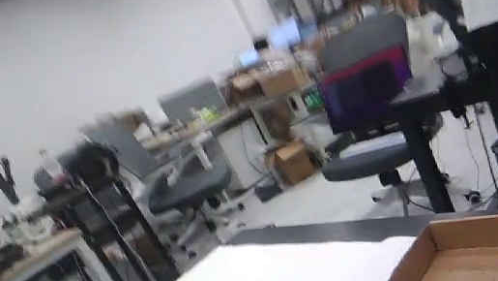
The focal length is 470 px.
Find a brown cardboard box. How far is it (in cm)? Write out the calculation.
Pixel: (293, 164)
Opposite edges: (283, 147), (304, 179)
Span in the image = √((304 − 283)² + (179 − 147)²) = 38 px
Actual span ≈ 32.1 cm
Depth = focal length × actual span / span in the image = 470 × 32.1 / 38 = 397.0 cm
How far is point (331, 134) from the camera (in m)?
3.92
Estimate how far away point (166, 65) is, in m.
4.43
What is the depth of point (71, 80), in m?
3.88
